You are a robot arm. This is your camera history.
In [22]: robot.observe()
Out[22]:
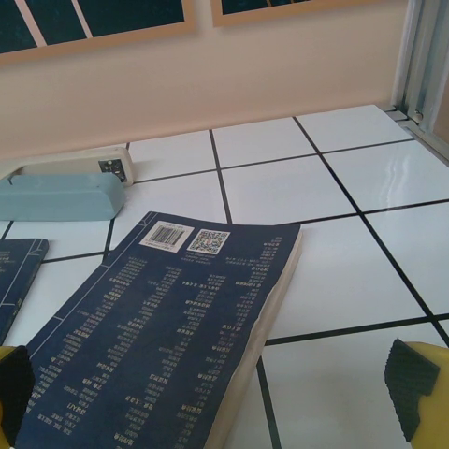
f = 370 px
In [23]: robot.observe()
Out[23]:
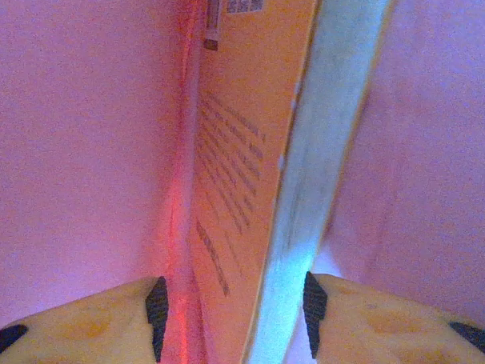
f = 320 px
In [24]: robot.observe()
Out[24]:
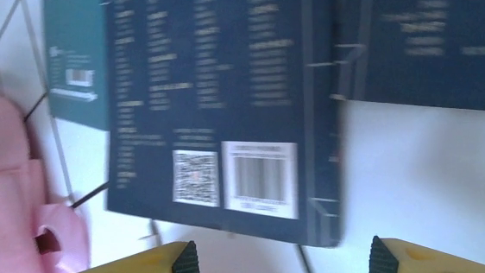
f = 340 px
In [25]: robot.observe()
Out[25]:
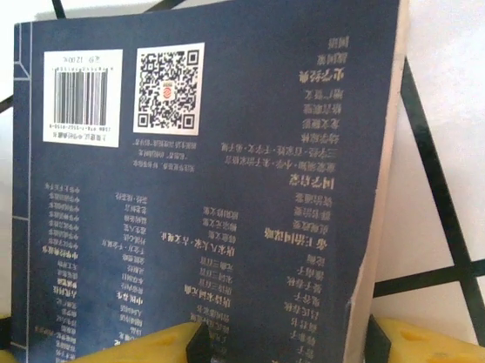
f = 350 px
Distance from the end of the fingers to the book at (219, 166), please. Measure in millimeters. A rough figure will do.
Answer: 50mm
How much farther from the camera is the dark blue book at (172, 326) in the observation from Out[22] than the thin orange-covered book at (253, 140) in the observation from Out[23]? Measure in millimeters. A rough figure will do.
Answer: 113mm
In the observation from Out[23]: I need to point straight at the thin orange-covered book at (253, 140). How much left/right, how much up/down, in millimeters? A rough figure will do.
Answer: right 6mm and up 37mm
